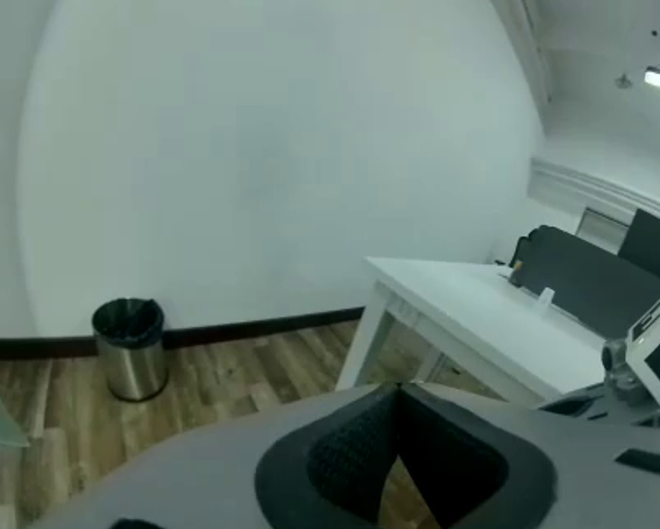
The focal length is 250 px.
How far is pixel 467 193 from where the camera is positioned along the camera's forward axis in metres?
1.824

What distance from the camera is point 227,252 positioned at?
103.8 cm

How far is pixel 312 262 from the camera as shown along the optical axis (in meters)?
1.304

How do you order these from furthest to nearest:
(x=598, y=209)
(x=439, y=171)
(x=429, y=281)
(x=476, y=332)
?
1. (x=598, y=209)
2. (x=439, y=171)
3. (x=429, y=281)
4. (x=476, y=332)

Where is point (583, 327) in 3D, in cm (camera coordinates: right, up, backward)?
(78.8, -21.6, -51.2)

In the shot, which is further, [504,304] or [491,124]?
[491,124]

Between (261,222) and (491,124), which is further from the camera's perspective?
(491,124)

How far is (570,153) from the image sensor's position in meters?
2.219

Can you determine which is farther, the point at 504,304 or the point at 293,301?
the point at 293,301

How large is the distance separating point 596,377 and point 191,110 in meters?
1.278

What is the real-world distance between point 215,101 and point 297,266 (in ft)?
2.612

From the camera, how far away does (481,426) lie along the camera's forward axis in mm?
55

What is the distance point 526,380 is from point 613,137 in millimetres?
4122

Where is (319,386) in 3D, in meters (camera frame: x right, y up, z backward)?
(-0.067, -0.561, -1.099)

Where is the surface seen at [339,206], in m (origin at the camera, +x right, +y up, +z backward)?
(0.040, 0.293, -1.237)

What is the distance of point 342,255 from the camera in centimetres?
139.7

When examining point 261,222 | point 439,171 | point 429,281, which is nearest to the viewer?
point 429,281

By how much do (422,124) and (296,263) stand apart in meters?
1.078

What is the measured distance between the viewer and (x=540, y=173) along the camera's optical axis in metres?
2.563

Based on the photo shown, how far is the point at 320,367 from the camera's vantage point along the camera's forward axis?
1217 mm

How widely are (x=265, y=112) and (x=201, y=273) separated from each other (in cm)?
67.1

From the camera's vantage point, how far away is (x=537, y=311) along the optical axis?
1.716ft

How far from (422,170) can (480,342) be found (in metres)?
1.385
